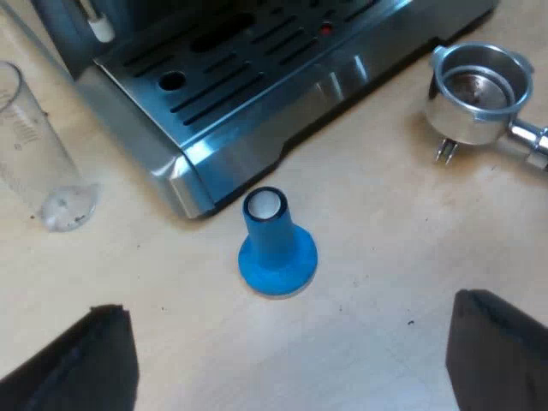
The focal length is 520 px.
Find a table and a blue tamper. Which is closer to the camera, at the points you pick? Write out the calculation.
Table: pixel (385, 257), depth ≈ 33.3 cm
Blue tamper: pixel (275, 248), depth ≈ 29.7 cm
Depths: 29.7 < 33.3
Closer to the camera: blue tamper
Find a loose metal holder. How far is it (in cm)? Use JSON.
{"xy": [479, 89], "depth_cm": 34.1}
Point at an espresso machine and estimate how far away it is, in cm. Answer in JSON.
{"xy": [258, 85], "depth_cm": 35.0}
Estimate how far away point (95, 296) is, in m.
0.342
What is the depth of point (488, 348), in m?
0.101
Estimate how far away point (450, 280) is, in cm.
32.0
